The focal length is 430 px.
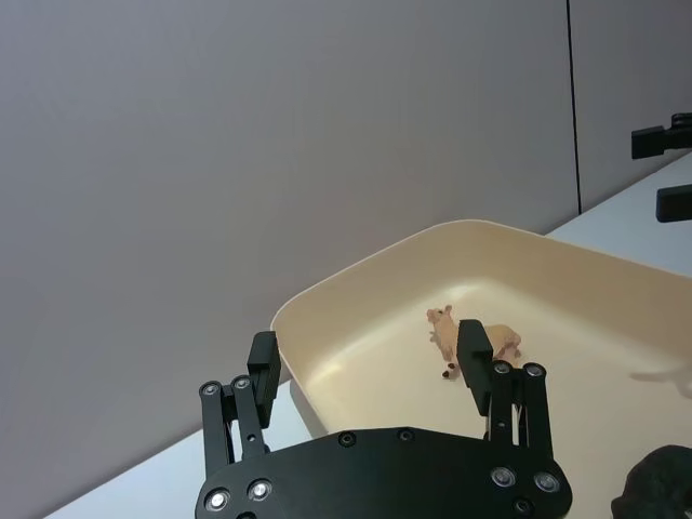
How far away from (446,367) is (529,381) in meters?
0.226

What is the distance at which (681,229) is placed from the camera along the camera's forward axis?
0.486 m

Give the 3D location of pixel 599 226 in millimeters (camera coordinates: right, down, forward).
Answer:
(314, -43, 521)

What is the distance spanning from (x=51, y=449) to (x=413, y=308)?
333 millimetres

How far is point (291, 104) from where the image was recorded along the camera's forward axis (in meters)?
0.343

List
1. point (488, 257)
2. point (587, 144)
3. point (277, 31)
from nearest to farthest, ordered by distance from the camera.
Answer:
1. point (277, 31)
2. point (488, 257)
3. point (587, 144)

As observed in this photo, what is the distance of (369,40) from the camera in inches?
14.15

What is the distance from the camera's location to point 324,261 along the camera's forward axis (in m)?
0.402

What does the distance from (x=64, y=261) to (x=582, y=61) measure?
22.29 inches

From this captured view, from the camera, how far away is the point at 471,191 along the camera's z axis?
1.537ft

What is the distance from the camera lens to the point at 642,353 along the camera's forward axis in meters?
0.322

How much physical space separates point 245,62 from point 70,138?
13.2 cm

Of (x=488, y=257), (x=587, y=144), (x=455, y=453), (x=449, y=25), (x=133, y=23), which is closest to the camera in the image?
(x=455, y=453)

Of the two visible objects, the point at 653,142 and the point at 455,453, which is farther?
the point at 653,142

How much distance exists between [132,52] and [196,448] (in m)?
0.310

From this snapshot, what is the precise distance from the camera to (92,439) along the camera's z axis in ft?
1.117

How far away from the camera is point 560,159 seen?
1.723 feet

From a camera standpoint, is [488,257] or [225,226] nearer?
[225,226]

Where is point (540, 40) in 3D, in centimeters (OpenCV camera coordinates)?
(21.1, -23.9, 45.5)

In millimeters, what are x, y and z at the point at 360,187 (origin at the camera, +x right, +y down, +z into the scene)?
(15, -69, 398)

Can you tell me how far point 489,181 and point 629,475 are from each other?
1.032 feet

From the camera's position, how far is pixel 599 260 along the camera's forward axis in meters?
0.332

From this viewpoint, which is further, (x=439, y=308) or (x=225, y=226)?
(x=439, y=308)
